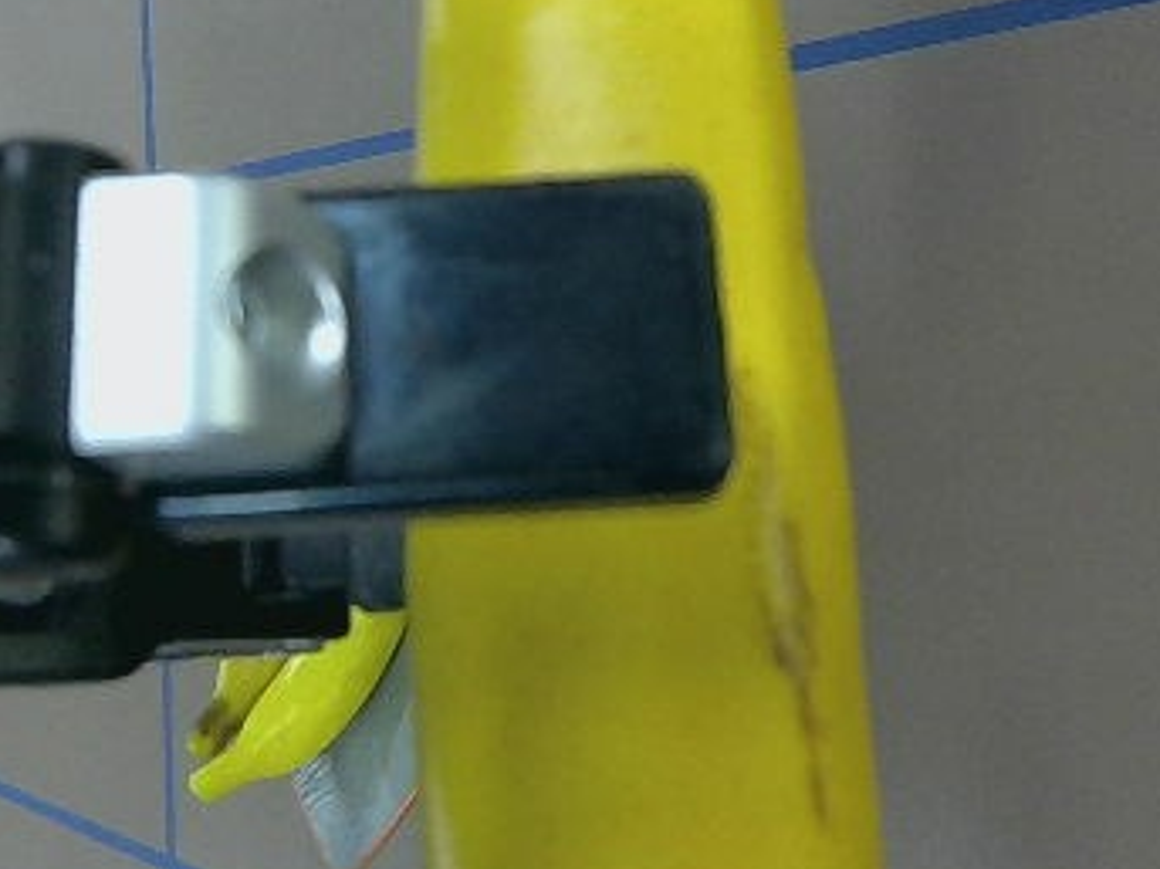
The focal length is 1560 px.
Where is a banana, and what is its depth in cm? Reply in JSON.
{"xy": [312, 698], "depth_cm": 68.7}
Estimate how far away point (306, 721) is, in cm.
69.1
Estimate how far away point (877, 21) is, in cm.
55.4
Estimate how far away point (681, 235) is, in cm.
10.1
